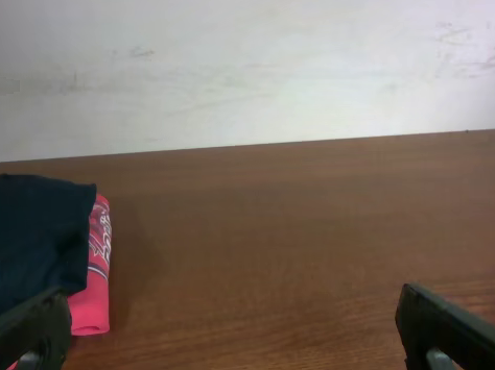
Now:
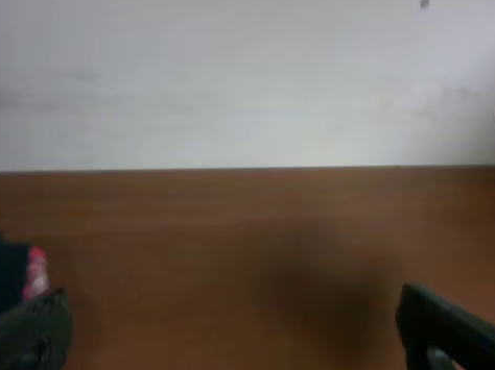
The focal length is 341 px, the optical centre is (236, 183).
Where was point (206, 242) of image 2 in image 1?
[265, 195]
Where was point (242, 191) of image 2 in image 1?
[299, 157]
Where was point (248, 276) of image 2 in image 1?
[312, 220]
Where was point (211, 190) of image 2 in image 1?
[267, 158]
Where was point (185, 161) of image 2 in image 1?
[239, 136]
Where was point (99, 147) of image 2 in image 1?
[158, 126]
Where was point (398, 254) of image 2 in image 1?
[485, 199]
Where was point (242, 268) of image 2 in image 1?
[306, 213]
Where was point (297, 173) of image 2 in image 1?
[355, 142]
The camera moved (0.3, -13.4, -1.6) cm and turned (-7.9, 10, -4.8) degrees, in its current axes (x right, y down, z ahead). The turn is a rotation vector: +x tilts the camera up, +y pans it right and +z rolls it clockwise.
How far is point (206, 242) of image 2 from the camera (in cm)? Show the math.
Match in image 1: (265, 195)
Lens distortion: small
With the camera's turn undone = (265, 195) rotated by (7.9, -10, 4.8) degrees = (206, 148)
Shift in y = 148 − 242 = -94 px
Pixels from centre = 148 − 183 = -35 px
Depth = (focal length × move down − pixels from centre × move ahead) ÷ shift = (341 × (-13.4) − (-35) × (-1.6)) ÷ (-94) = (-4569.4 − 56) ÷ (-94) = -4625.4 ÷ (-94) = 49.2 cm
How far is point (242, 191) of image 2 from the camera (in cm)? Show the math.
Match in image 1: (299, 157)
Lens distortion: small
With the camera's turn undone = (299, 157) rotated by (7.9, -10, 4.8) degrees = (243, 113)
Shift in y = 113 − 191 = -78 px
Pixels from centre = 113 − 183 = -70 px
Depth = (focal length × move down − pixels from centre × move ahead) ÷ shift = (341 × (-13.4) − (-70) × (-1.6)) ÷ (-78) = (-4569.4 − 112) ÷ (-78) = -4681.4 ÷ (-78) = 60.0 cm
